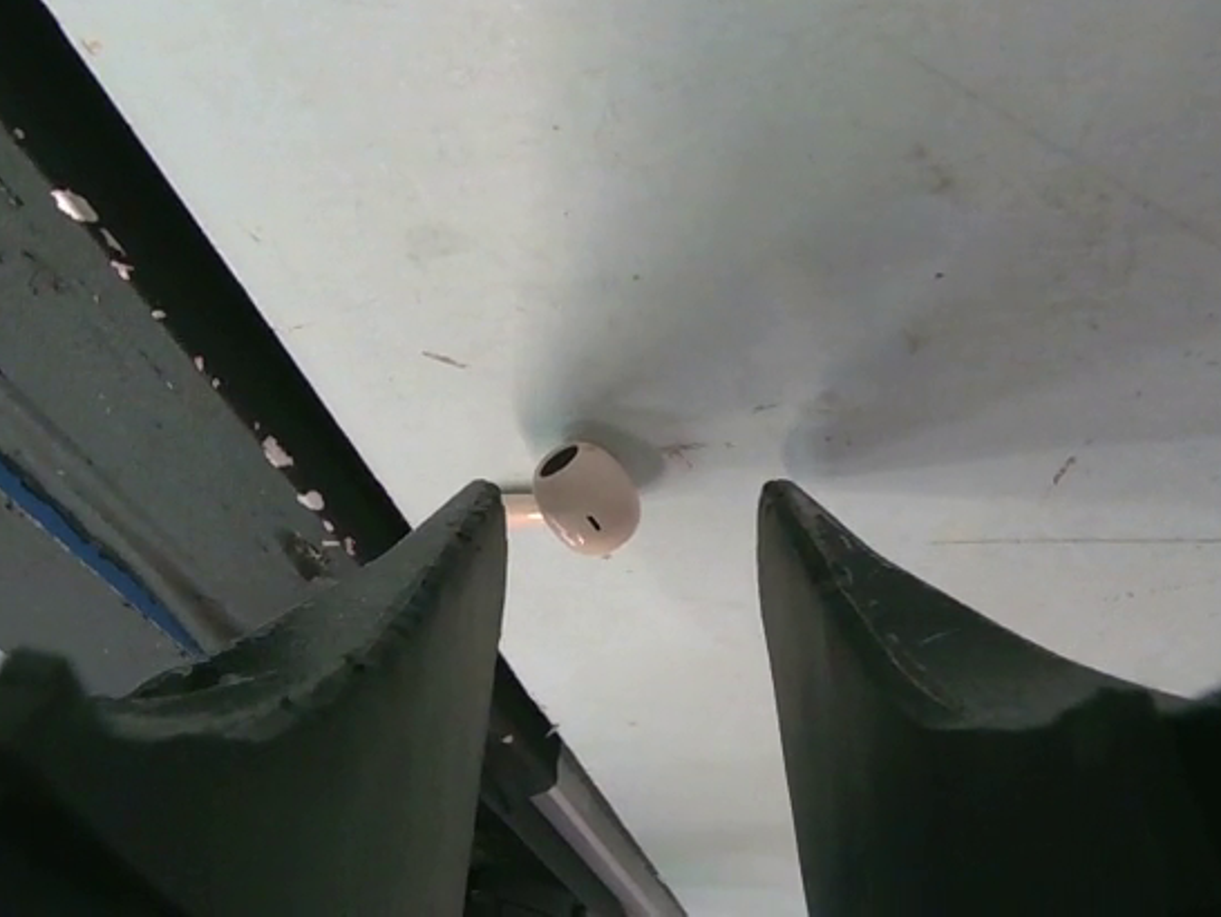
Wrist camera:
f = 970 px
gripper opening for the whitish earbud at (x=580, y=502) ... 0.019 meters.
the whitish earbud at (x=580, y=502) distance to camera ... 0.155 meters.
